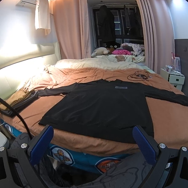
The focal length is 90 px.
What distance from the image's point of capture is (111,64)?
152.1 centimetres

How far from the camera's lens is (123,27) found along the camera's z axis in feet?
7.44

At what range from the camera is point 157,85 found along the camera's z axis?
2.463 ft

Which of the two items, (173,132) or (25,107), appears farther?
(25,107)

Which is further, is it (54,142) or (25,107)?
(25,107)

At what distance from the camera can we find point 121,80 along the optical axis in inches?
37.46

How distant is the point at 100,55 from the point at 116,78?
1109 millimetres

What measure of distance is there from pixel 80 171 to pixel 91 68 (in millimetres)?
1226

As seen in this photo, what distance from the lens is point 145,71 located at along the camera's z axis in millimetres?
1157

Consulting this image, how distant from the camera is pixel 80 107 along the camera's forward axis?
1.641 feet

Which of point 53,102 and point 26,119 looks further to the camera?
point 53,102

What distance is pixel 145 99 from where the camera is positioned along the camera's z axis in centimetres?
53.1

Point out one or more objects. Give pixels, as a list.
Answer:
- black long-sleeved shirt (102, 105)

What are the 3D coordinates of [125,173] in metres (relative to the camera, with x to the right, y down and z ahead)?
(0.075, 0.183, 0.164)

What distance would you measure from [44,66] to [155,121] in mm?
1460

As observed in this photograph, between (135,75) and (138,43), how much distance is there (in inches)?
78.34

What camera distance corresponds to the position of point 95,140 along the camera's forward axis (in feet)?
0.99

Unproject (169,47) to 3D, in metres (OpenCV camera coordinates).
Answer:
(1.532, -0.987, 1.390)
